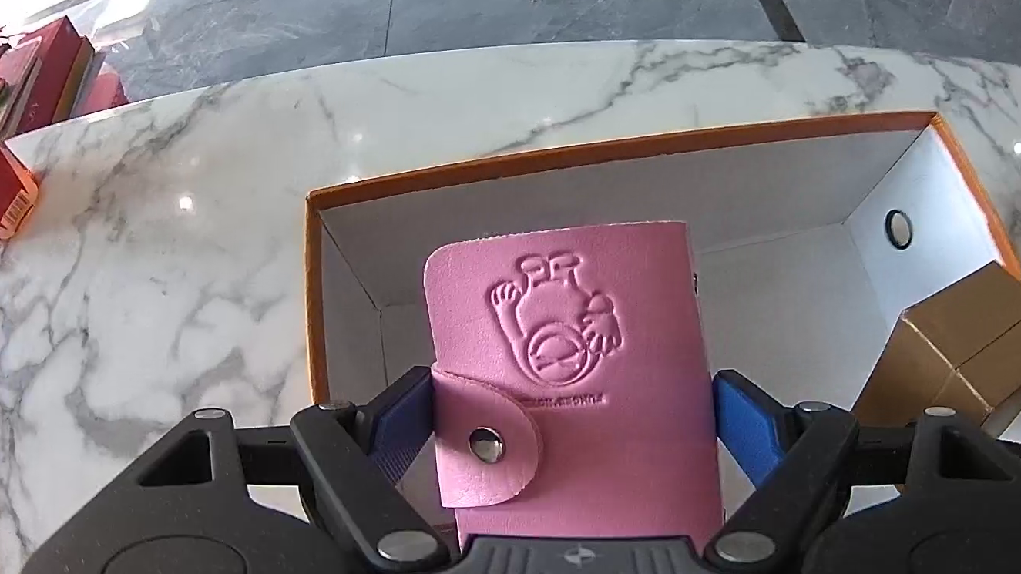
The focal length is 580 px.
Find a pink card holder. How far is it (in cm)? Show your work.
Location: (574, 406)
Edges: (434, 403), (709, 383)
Apparent span = √((709 − 434)² + (403 − 383)²) = 276 px
Physical span ≈ 6.2 cm
Depth = focal length × physical span ÷ apparent span = 580 × 6.2 ÷ 276 = 13.0 cm
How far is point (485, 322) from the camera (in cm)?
12.8
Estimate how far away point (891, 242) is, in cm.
28.9
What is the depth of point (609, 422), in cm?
12.1
